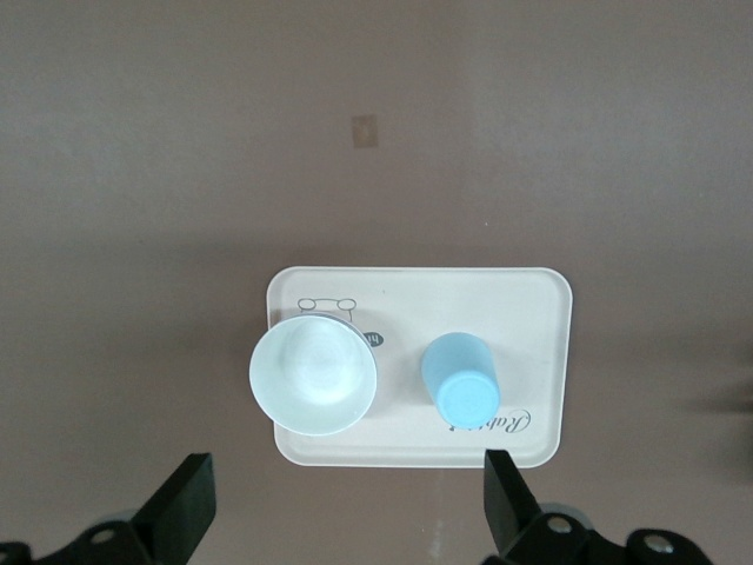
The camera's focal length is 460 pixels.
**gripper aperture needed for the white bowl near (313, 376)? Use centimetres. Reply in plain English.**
The white bowl near (313, 376) is approximately 11.8 cm in width.

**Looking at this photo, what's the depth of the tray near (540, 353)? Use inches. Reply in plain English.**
The tray near (540, 353) is at a depth of 18.5 in.

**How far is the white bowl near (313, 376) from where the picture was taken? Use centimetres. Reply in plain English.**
In this image, the depth of the white bowl near (313, 376) is roughly 46.5 cm.

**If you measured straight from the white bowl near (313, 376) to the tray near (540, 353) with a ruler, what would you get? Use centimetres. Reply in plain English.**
Measured in 3D, the distance from the white bowl near (313, 376) to the tray near (540, 353) is 23.5 cm.

